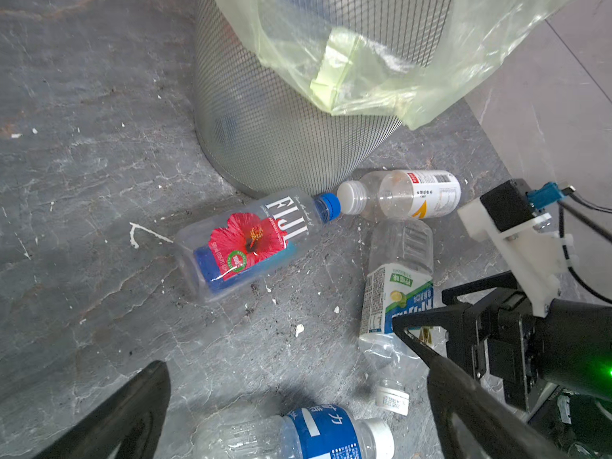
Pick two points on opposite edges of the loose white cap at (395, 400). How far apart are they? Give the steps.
Physical span ≈ 3.1 cm
Opposite edges: (375, 396), (408, 404)
Span in the image = √((408 − 375)² + (404 − 396)²) = 34 px
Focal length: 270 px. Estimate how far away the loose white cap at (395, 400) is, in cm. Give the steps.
Depth = focal length × physical span ÷ span in the image = 270 × 3.1 ÷ 34 = 24.6 cm
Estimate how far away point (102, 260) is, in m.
0.237
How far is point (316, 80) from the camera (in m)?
0.158
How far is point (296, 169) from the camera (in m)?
0.271
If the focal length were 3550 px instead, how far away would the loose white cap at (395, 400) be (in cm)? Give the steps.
Depth = focal length × physical span ÷ span in the image = 3550 × 3.1 ÷ 34 = 323.7 cm
